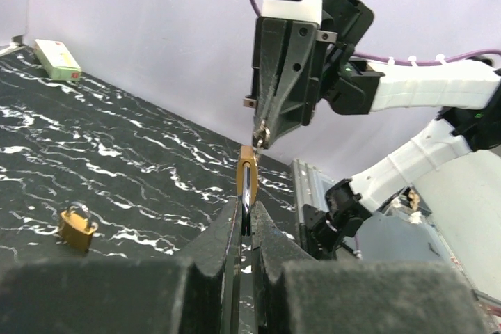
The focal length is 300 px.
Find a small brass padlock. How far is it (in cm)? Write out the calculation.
Pixel: (78, 227)
Edges: (60, 218), (93, 232)
Size in the image = √((93 - 60)² + (232 - 218)²) = 36 px
Actual size ≈ 4.5 cm
Distance = focal length × actual size / size in the image = 300 × 4.5 / 36 = 37.5 cm
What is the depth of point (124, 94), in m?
0.725
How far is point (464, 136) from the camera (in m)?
0.469
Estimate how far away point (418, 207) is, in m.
2.718
